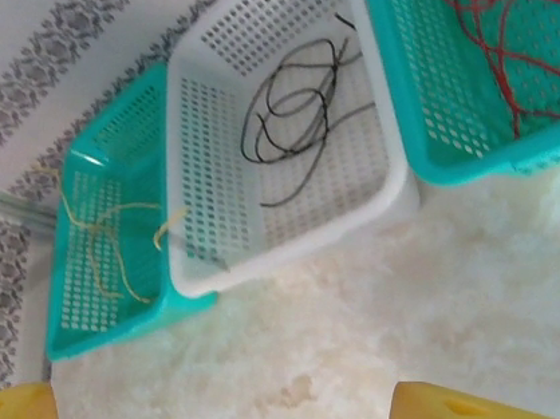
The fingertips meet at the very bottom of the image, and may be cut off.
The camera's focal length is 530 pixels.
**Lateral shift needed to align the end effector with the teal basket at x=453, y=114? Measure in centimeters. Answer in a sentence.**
The lateral move that lines the hand up with the teal basket at x=453, y=114 is 18.3 centimeters right.

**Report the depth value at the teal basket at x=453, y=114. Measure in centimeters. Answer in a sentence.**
In this image, the depth of the teal basket at x=453, y=114 is roughly 40.8 centimeters.

